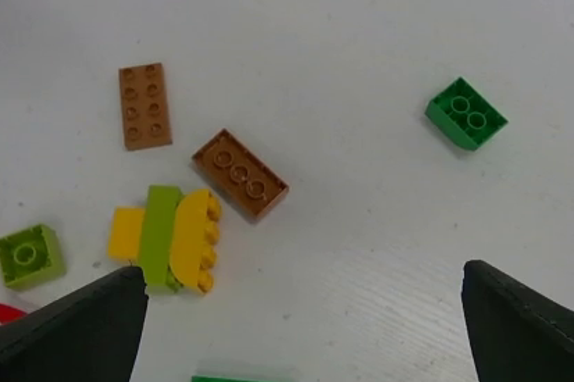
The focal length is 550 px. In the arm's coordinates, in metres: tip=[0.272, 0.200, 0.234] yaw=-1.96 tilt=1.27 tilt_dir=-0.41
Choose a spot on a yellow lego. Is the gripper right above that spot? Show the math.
Yellow lego: at (191, 259)
Where the gripper would land: (304, 364)
Error right in the picture ≈ -0.068 m
Error up in the picture ≈ 0.058 m
Picture right, in the arm's axes = (cos(yaw), sin(yaw)) = (cos(-1.96), sin(-1.96)) = (-0.379, -0.925)
Picture up, in the arm's axes = (-sin(yaw), cos(yaw)) = (0.925, -0.379)
Move = error right × picture right + error up × picture up = -0.068 × (-0.379, -0.925) + 0.058 × (0.925, -0.379) = (0.079, 0.041) m
Target = tip + move = (0.272, 0.200) + (0.079, 0.041) = (0.351, 0.241) m
Length of the move = √(0.079² + 0.041²) = 0.089 m
Lined up (within 0.02 m)? 0.089 ≥ 0.02, so no
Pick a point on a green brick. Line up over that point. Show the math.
Green brick: at (456, 110)
Where the gripper would land: (304, 364)
Error right in the picture ≈ 0.109 m
Error up in the picture ≈ 0.172 m
Picture right, in the arm's axes = (cos(yaw), sin(yaw)) = (cos(-1.96), sin(-1.96)) = (-0.379, -0.925)
Picture up, in the arm's axes = (-sin(yaw), cos(yaw)) = (0.925, -0.379)
Move = error right × picture right + error up × picture up = 0.109 × (-0.379, -0.925) + 0.172 × (0.925, -0.379) = (0.118, -0.166) m
Target = tip + move = (0.272, 0.200) + (0.118, -0.166) = (0.390, 0.034) m
Length of the move = √(0.118² + (-0.166)²) = 0.204 m
Lined up before moving (within 0.02 m)? 0.204 ≥ 0.02, so no
